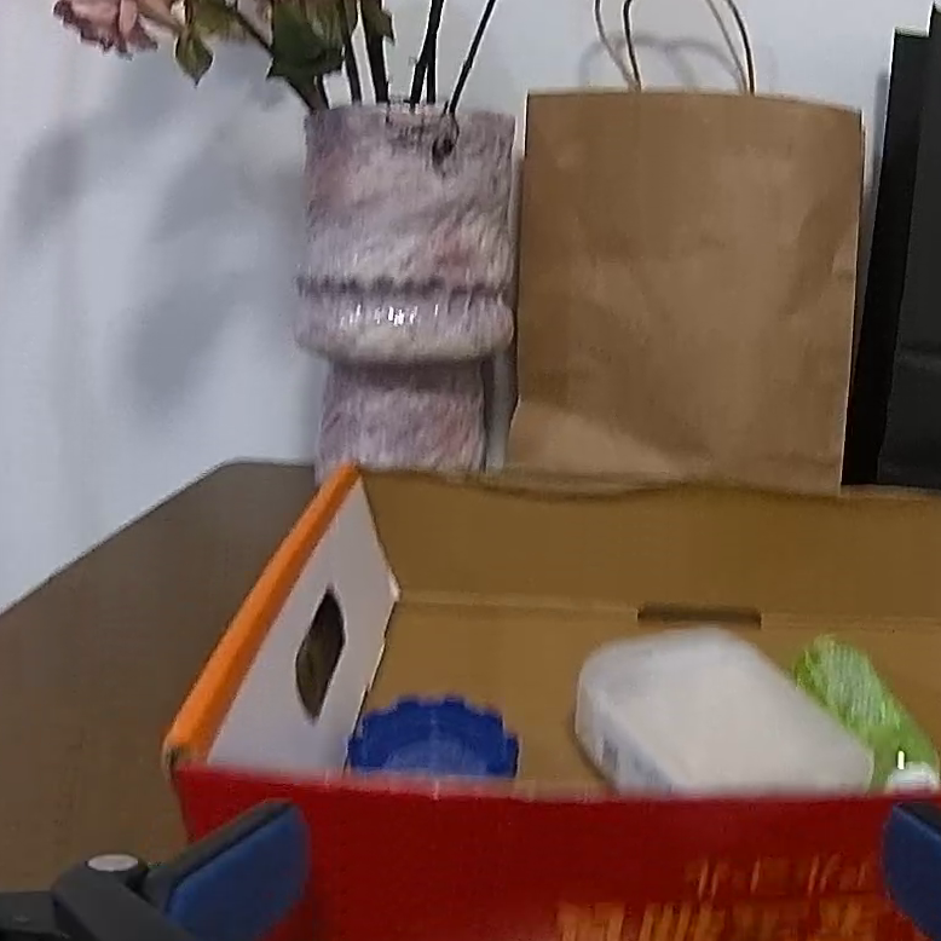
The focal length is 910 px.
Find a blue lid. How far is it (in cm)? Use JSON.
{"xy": [431, 740], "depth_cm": 29.1}
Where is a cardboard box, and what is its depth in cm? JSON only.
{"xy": [725, 892], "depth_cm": 20.7}
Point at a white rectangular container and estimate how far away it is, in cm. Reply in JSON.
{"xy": [713, 710], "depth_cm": 28.6}
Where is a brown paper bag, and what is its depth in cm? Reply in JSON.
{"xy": [688, 287], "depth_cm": 51.8}
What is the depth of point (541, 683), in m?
0.37
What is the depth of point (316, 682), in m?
0.29
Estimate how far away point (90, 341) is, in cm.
64.5
